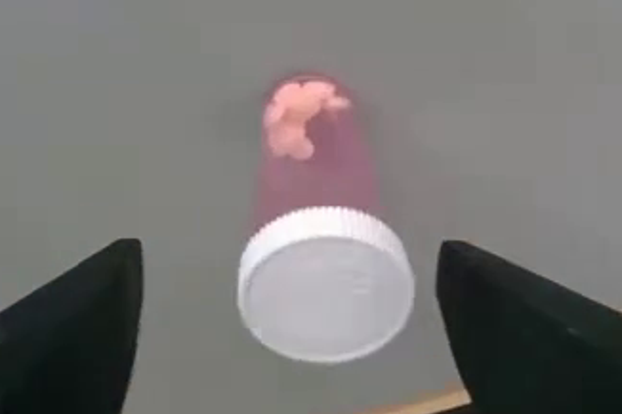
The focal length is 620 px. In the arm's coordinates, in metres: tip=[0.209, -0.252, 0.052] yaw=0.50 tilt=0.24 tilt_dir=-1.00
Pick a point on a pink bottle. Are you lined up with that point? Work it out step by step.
Pink bottle: at (327, 275)
Where the gripper would land: (293, 266)
Error right in the picture ≈ 0.002 m
Error up in the picture ≈ 0.015 m
Picture right, in the arm's axes = (cos(yaw), sin(yaw)) = (cos(0.50), sin(0.50)) = (0.878, 0.479)
Picture up, in the arm's axes = (-sin(yaw), cos(yaw)) = (-0.479, 0.878)
Move = error right × picture right + error up × picture up = 0.002 × (0.878, 0.479) + 0.015 × (-0.479, 0.878) = (-0.005, 0.014) m
New position = tip + move = (0.209, -0.252) + (-0.005, 0.014) = (0.204, -0.238) m
Length of the move = √((-0.005)² + 0.014²) = 0.015 m
Lined up (within 0.02 m)? 0.015 < 0.02, so yes
